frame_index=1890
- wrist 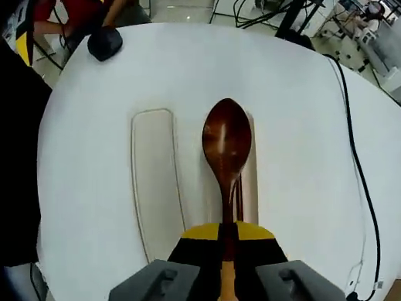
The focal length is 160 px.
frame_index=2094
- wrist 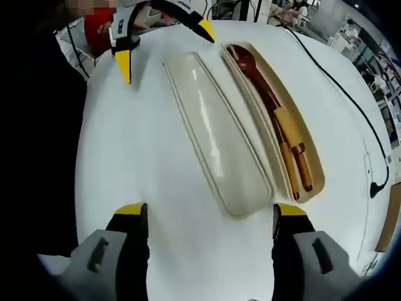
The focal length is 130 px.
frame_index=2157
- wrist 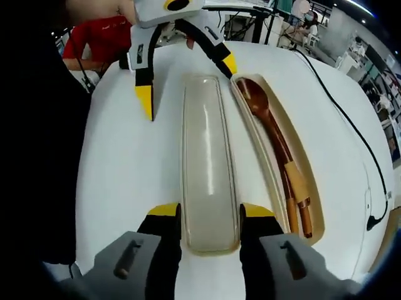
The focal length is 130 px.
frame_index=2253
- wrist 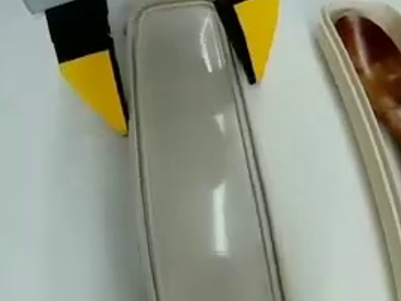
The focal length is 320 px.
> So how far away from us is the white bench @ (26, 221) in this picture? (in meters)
0.134
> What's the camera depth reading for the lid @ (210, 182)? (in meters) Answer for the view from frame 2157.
0.129
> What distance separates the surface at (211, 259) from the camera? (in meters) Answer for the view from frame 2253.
0.121
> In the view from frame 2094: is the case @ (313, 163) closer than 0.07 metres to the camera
No.
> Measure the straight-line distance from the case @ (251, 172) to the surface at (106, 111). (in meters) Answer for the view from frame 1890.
0.197
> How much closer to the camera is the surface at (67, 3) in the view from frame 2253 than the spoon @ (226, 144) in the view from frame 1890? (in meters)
0.029
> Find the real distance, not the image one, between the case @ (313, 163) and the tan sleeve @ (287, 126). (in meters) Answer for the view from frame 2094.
0.052
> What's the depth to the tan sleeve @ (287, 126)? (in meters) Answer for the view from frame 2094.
0.124
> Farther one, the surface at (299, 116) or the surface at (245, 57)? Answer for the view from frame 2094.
surface at (245, 57)
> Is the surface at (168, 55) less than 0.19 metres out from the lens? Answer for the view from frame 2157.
No.
